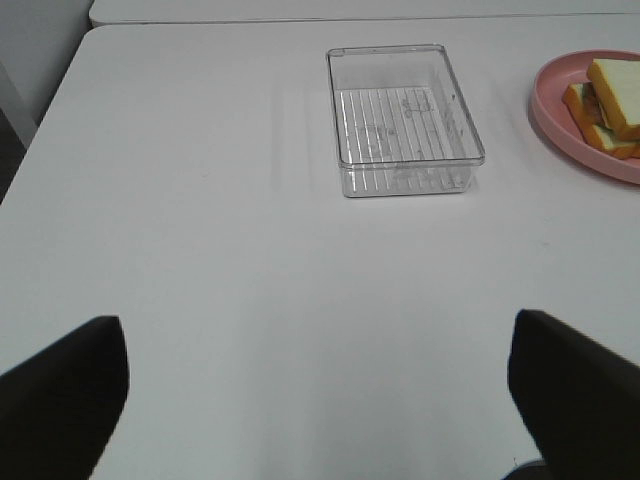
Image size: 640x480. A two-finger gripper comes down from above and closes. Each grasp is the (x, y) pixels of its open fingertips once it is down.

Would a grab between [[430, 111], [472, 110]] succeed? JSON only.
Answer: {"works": true}

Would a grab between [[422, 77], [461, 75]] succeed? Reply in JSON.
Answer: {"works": false, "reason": "off_balance"}

